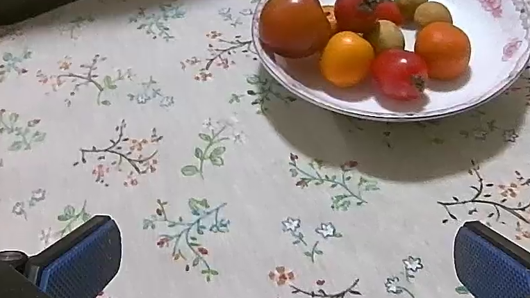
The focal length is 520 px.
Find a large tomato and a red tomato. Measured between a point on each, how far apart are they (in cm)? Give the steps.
Large tomato: at (294, 26), depth ≈ 30.3 cm
Red tomato: at (398, 73), depth ≈ 29.3 cm
Gap across the image ≈ 6.6 cm
Depth gap = 30.3 - 29.3 = 1.0 cm
Distance = sqrt(gap across the image^2 + depth gap^2) = sqrt(6.6^2 + 1.0^2) = 6.7 cm
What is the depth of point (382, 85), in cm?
29.9
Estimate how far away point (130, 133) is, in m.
0.321
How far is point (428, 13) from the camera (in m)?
0.336
